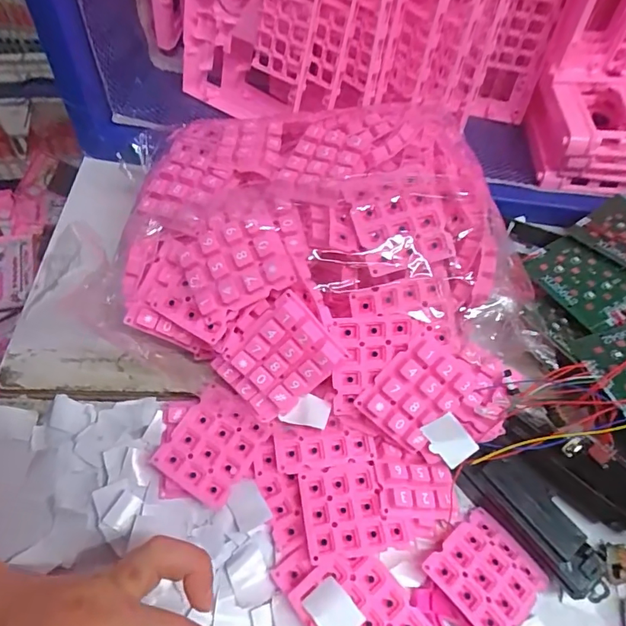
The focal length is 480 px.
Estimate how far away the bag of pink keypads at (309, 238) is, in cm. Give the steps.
Edges: (122, 289), (517, 257)
Real size ~ 26.0 cm
Size in the image = sqrt((517 - 122)**2 + (289 - 257)**2) = 396 px
Depth = focal length * real size / size in the image = 480 * 26.0 / 396 = 31.5 cm
